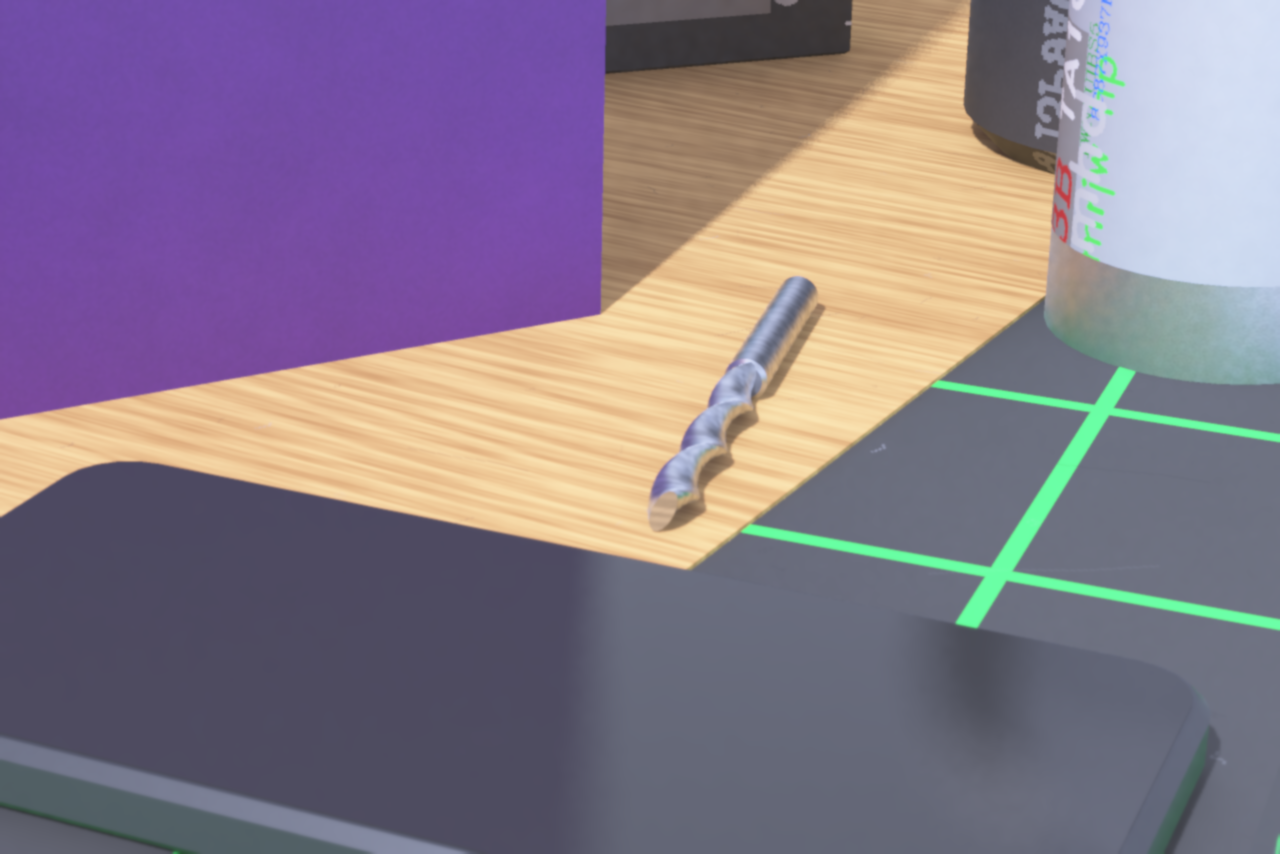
Need depth of pixel (105, 191) from the camera. (in cm) Digits only. Answer: 36.7
Estimate the real-world distance between pixel (561, 478) and pixel (105, 191). (in cm) Digits only. Answer: 7.3
How far off is pixel (243, 496) from whoever took this picture (cm)? Digits only. Answer: 32.9
Does pixel (617, 190) fall at a range of less than 110 centimeters from the camera? Answer: yes
Given 75 centimeters, is pixel (406, 411) nearer the camera than that? Answer: yes
Of pixel (814, 273) and pixel (561, 478), is the latter farther from the camera? Answer: no
depth from camera for pixel (1250, 508)
(in cm) Digits only. Answer: 35.4
how far between pixel (617, 190) and pixel (1250, 508)
(in cm) Digits only. Answer: 15.2
